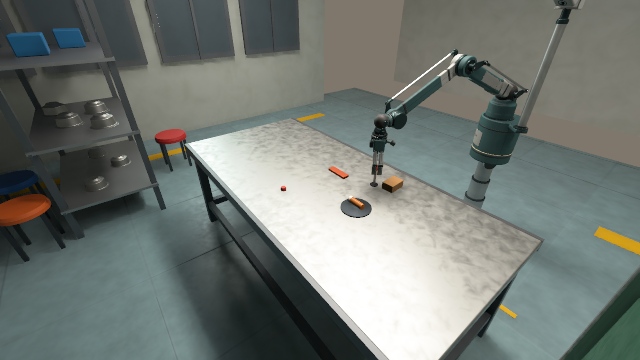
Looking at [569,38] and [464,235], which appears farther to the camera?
[569,38]

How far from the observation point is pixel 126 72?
395.9 cm

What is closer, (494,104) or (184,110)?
(494,104)

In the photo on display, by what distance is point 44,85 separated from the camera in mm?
3511

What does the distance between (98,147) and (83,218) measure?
0.892 meters

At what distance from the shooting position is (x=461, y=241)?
55.68 inches

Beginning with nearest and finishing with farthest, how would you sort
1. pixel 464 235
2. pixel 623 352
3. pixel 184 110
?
pixel 623 352 → pixel 464 235 → pixel 184 110

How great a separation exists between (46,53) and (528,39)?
23.190 feet

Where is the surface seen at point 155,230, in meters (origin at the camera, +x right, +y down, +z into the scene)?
(-1.558, 0.478, 2.688)

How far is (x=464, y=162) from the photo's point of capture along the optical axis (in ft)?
12.701

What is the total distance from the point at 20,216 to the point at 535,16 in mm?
7666

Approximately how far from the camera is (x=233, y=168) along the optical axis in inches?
80.30

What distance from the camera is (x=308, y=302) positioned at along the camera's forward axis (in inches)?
80.36

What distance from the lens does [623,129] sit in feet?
15.647

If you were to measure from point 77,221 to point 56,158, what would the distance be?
5.797 feet

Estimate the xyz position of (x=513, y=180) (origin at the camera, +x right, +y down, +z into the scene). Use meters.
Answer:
(2.369, 0.006, 3.476)

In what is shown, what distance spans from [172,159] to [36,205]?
1725mm

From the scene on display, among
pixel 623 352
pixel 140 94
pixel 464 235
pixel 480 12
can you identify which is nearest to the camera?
pixel 623 352

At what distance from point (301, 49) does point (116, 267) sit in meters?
4.713

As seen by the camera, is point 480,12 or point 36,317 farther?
point 480,12

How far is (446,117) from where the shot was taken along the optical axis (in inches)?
213.71

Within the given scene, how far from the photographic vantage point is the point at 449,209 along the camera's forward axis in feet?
5.368

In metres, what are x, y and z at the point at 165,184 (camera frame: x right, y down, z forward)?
(-1.838, 0.054, 3.377)
